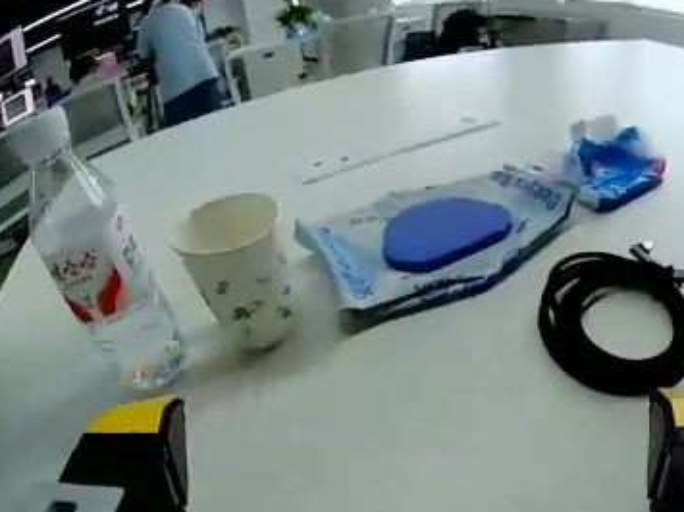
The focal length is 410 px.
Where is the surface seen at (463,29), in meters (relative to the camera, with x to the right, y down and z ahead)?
(0.748, -1.467, 2.268)

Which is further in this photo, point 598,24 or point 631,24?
point 598,24

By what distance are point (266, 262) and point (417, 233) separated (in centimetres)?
13.2

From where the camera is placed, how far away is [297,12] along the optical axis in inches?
122.43

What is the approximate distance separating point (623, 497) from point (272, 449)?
17.2 cm

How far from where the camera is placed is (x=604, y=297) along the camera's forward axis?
0.741 ft

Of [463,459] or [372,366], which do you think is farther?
[372,366]

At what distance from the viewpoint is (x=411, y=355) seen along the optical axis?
230 millimetres

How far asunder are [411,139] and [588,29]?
228.4 cm

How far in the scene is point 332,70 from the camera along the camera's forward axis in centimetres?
173.6

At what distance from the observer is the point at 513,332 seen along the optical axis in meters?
0.225

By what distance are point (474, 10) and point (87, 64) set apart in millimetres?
2643

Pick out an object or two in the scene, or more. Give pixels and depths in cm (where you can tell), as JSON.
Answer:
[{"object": "bagged blue disc", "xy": [446, 233], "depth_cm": 29.9}, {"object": "blue packet", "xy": [609, 166], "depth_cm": 33.8}, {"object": "coiled black cable", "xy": [619, 318]}, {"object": "paper cup", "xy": [237, 266], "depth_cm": 21.2}]

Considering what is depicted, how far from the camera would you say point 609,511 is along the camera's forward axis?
12.3cm

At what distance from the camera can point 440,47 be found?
2394mm

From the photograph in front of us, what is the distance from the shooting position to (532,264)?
27.0 cm

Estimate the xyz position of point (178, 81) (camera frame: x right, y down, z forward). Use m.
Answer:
(-0.998, -0.991, 2.114)
